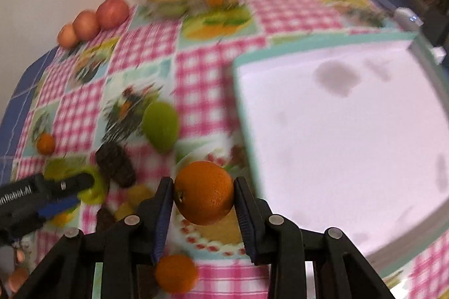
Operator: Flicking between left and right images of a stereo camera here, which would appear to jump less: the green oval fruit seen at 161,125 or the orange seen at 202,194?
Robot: the green oval fruit
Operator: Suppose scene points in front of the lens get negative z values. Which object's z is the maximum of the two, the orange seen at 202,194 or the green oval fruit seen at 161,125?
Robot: the orange
